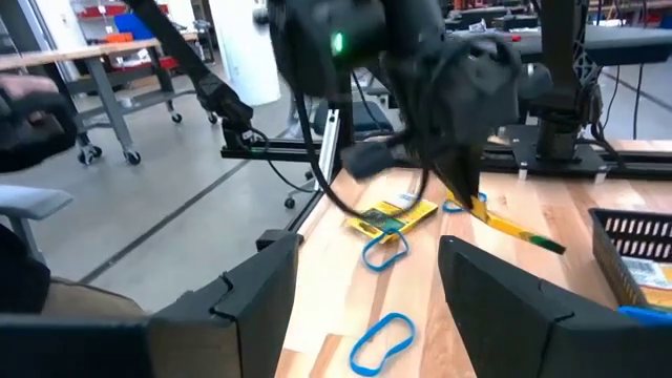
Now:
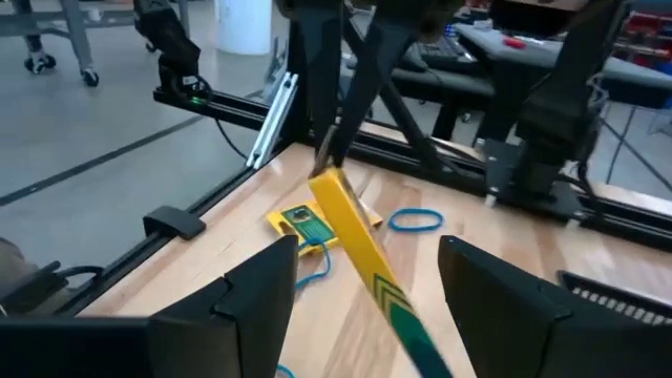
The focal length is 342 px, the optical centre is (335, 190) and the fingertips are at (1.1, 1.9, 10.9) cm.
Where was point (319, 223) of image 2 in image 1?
[389, 217]
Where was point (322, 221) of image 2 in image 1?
[390, 216]
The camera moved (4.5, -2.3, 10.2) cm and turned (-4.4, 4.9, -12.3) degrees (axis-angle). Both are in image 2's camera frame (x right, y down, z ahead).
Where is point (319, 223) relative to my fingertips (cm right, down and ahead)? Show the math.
Same point in image 1: (389, 217)
Lens distortion: small
Corrected for the turn = (389, 217) rotated by (4.4, -4.9, 12.3) degrees = (355, 198)
Disparity in x = 355 − 319 = 36 px
Pixels from centre = 355 − 335 = 20 px
Depth = (focal length × move right − pixels from centre × move ahead) / disparity = (342 × 4.5 − 20 × 10.2) / 36 = (1539 − 204) / 36 = 1335 / 36 = 37.1 cm
Right of the camera = (x − centre x) × depth / focal length = (319 − 335) × 37.1 / 342 = -1.7 cm
Down from the camera = (y − centre y) × depth / focal length = (223 − 190) × 37.1 / 342 = 3.6 cm
Offset = (right, down, depth) − fingertips = (-1.7, 3.6, 37.1) − (1.1, 1.9, 10.9) = (-2.8, 1.7, 26.2) cm
Between the fingers? no
